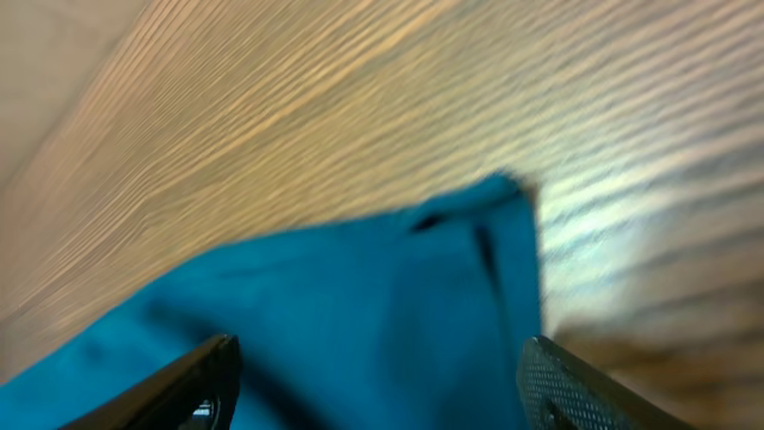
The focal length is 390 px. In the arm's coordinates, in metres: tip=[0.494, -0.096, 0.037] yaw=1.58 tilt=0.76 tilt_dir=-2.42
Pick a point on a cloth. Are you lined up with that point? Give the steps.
Cloth: pixel (377, 306)
Where the gripper would land, going straight down: (446, 329)
Gap right in the image ~ -0.028 m
Gap up in the image ~ 0.006 m
Image right, in the arm's axes = (cos(yaw), sin(yaw)) = (cos(1.58), sin(1.58)) = (-0.009, 1.000)
Image up, in the arm's axes = (-sin(yaw), cos(yaw)) = (-1.000, -0.009)
Move = gap right * image right + gap up * image up = -0.028 * (-0.009, 1.000) + 0.006 * (-1.000, -0.009) = (-0.006, -0.028) m
New position = tip + move = (0.494, -0.096) + (-0.006, -0.028) = (0.488, -0.124) m
Length of the move = sqrt((-0.006)**2 + (-0.028)**2) = 0.029 m
Lined up (within 0.02 m)? 0.029 >= 0.02, so no
